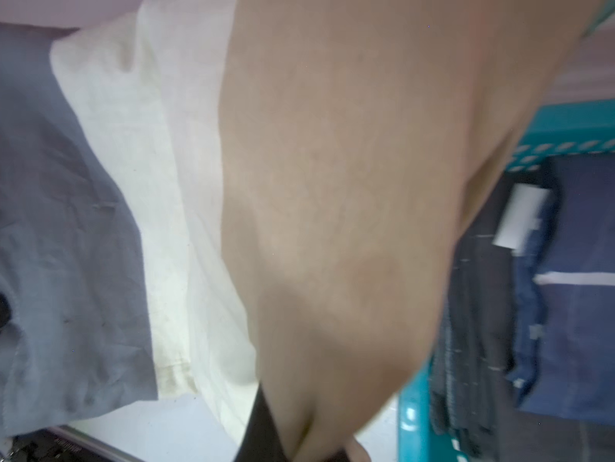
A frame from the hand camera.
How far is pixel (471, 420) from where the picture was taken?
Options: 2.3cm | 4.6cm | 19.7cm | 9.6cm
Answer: 19.7cm
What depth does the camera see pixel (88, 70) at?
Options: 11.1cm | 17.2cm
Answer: 11.1cm
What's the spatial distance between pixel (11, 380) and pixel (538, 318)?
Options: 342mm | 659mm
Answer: 342mm
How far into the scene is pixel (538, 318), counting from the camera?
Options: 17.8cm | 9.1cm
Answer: 17.8cm
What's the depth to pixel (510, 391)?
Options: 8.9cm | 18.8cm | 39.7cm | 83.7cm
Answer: 18.8cm
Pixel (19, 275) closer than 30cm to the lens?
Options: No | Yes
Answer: Yes
